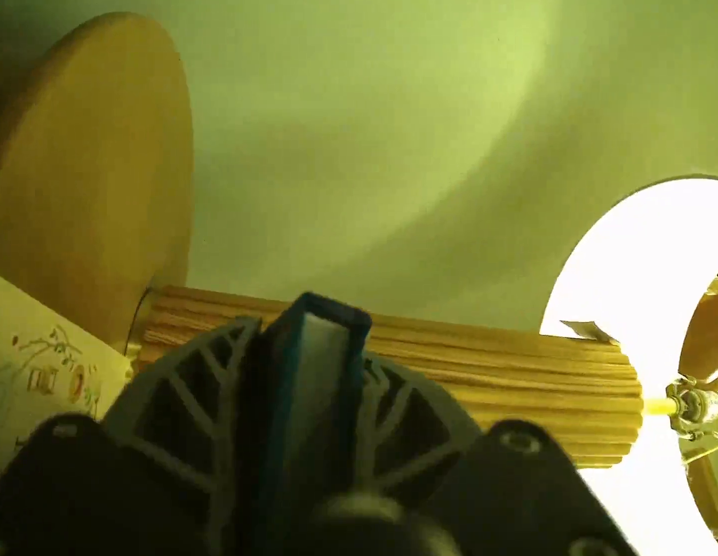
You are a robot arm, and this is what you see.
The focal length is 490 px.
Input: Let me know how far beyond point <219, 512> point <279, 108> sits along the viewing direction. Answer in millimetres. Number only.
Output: 531
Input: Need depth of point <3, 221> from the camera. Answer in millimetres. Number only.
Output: 154
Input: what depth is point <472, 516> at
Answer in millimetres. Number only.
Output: 67
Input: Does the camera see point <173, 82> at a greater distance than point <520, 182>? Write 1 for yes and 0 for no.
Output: 0
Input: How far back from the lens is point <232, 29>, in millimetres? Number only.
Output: 497
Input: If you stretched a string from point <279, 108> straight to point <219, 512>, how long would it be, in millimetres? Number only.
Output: 592
